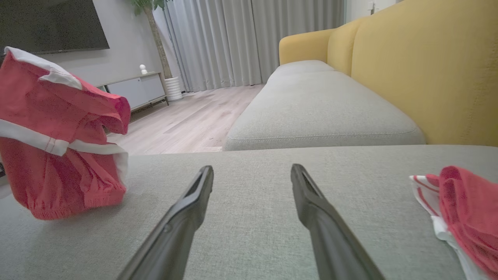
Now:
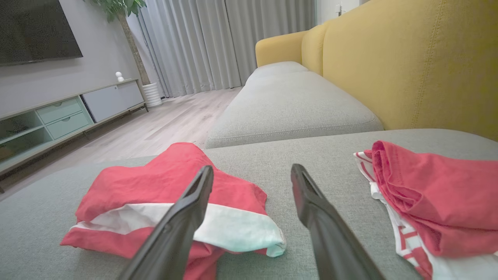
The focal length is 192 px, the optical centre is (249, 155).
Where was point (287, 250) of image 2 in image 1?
out of view
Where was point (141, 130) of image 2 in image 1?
[160, 123]
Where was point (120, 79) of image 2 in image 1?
[144, 72]
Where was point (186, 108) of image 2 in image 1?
[205, 104]
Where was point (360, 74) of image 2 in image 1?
[398, 77]
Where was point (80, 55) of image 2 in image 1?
[107, 46]
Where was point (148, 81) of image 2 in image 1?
[170, 75]
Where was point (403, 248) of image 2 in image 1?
out of view
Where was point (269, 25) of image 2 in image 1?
[294, 23]
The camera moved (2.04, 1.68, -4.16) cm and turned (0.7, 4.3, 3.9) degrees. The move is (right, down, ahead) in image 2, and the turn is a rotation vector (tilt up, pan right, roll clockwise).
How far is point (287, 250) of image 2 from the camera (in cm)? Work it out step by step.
Same point in image 1: out of view, so can't triangulate
Depth by eye ≈ 18.4 cm
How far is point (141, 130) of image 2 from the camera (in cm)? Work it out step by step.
Same point in image 1: (160, 123)
Lens distortion: small
Without the rotation = (160, 123) rotated by (-0.7, -4.3, -3.9) degrees = (140, 131)
Disparity in x = 140 - 141 = -1 px, too small to triangulate
Depth by eye ≈ 205.5 cm
